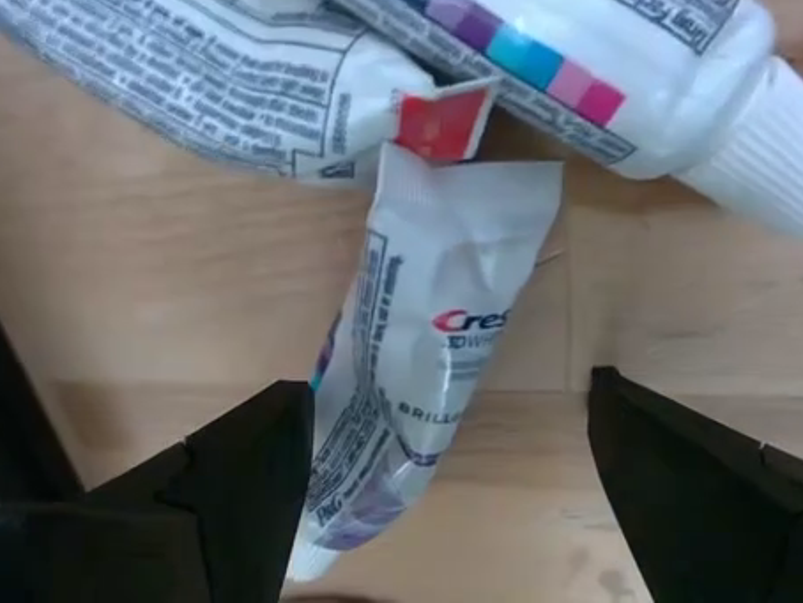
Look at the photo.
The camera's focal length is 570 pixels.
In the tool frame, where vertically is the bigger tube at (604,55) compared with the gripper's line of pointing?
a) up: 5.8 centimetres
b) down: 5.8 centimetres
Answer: a) up: 5.8 centimetres
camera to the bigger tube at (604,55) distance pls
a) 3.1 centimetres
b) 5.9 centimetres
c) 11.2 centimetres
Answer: b) 5.9 centimetres
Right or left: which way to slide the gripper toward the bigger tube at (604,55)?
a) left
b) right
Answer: b) right
